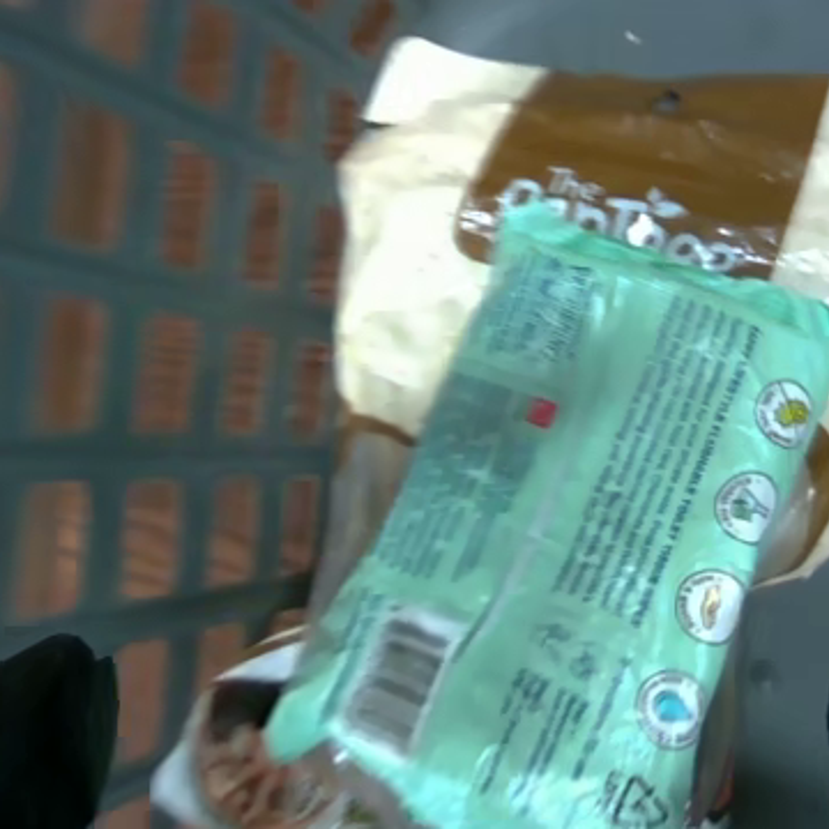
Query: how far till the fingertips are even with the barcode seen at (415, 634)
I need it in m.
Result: 0.042 meters
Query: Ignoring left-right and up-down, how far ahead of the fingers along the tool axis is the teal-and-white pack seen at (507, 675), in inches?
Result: 1.3 inches
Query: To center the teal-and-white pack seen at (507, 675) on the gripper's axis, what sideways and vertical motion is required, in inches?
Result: 0.5 inches to the right, 1.3 inches down
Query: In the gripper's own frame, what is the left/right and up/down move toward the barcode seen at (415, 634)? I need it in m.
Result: 0.005 meters to the left, 0.030 meters down
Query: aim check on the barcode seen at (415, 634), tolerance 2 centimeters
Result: No
